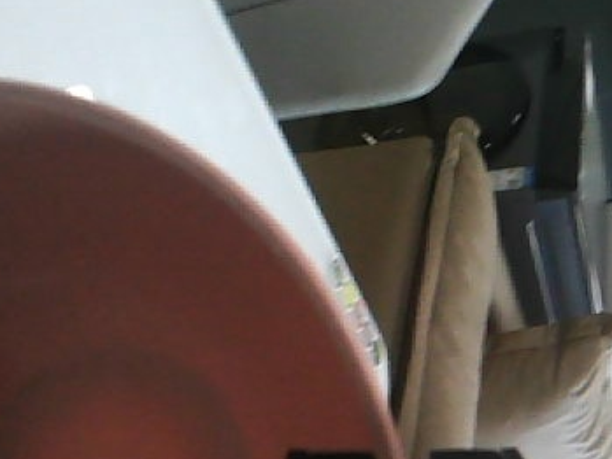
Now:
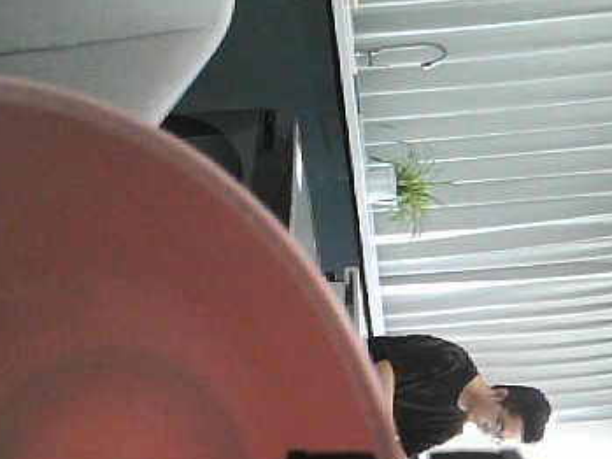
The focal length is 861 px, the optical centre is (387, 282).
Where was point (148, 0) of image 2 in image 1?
out of view
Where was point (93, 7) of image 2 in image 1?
out of view
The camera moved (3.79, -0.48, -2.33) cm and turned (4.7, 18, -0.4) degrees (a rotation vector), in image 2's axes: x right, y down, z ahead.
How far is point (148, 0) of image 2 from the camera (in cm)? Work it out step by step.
In image 1: out of view, so can't triangulate
Depth ≈ 100.7 cm
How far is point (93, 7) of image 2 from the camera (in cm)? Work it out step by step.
In image 1: out of view, so can't triangulate
Depth ≈ 99.1 cm
